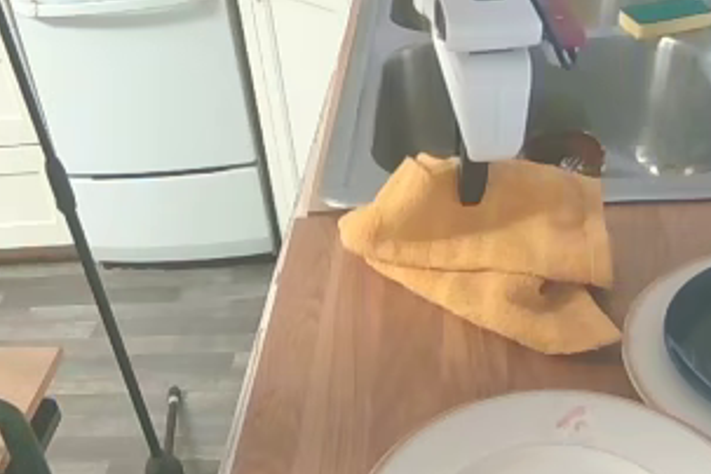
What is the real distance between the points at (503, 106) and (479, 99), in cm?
1.7
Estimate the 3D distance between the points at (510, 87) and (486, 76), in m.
0.018
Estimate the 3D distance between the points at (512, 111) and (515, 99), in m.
0.008
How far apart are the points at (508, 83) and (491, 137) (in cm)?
3.9
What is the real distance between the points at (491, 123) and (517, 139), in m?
0.023
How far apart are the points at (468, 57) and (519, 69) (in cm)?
3.5
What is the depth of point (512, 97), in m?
0.609
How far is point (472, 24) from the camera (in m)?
0.594
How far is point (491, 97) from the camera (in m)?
0.608
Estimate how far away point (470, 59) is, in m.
0.606
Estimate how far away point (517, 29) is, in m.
0.594
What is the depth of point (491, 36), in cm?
59.4
